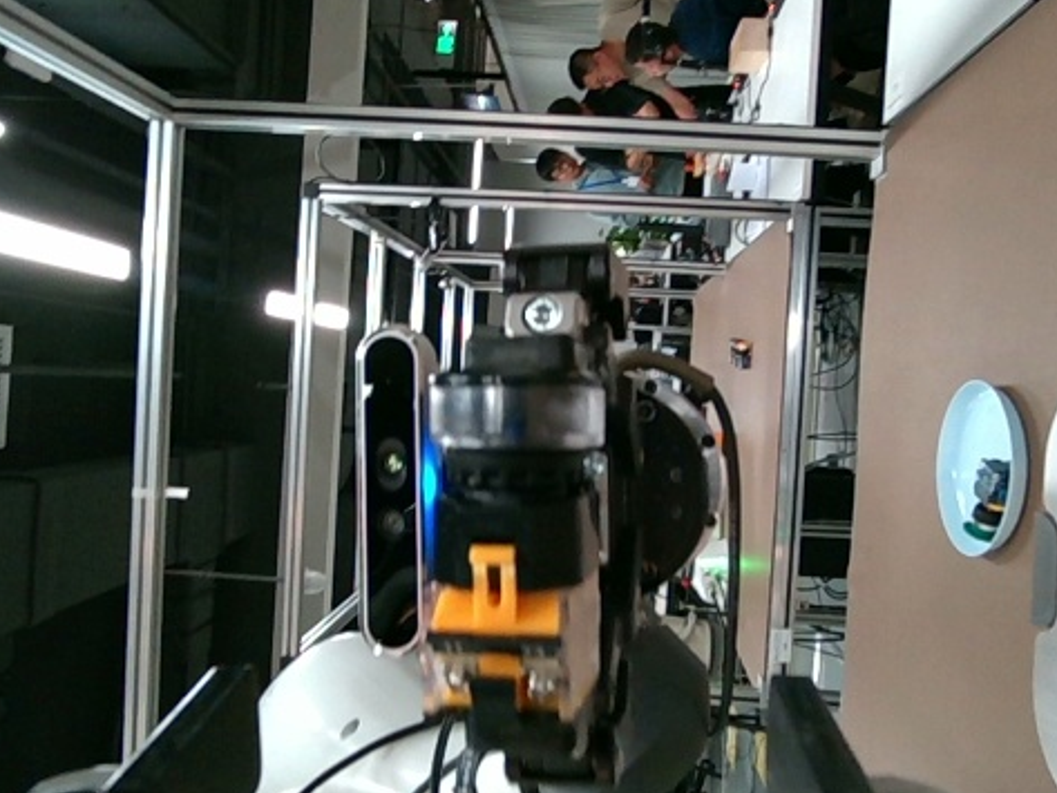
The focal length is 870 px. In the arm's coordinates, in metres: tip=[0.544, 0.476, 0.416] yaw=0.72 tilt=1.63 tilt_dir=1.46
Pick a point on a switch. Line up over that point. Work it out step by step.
Switch: pixel (488, 626)
Where the gripper would land: (520, 693)
Gap right in the picture ≈ 0.008 m (as if seen from straight overhead; perspective puts the point's pixel left of the landing spot)
Gap up in the picture ≈ -0.009 m (as if seen from straight overhead; perspective puts the point's pixel above the landing spot)
Picture right, in the arm's axes = (cos(yaw), sin(yaw)) = (cos(0.72), sin(0.72)) = (0.752, 0.659)
Picture up, in the arm's axes = (-sin(yaw), cos(yaw)) = (-0.659, 0.752)
Move = gap right × picture right + gap up × picture up = 0.008 × (0.752, 0.659) + (-0.009) × (-0.659, 0.752) = (0.012, -0.001) m
New position = tip + move = (0.544, 0.476) + (0.012, -0.001) = (0.556, 0.475) m
Distance to move = √(0.012² + (-0.001)²) = 0.012 m
Lined up already (within 0.02 m)? 0.012 < 0.02, so yes
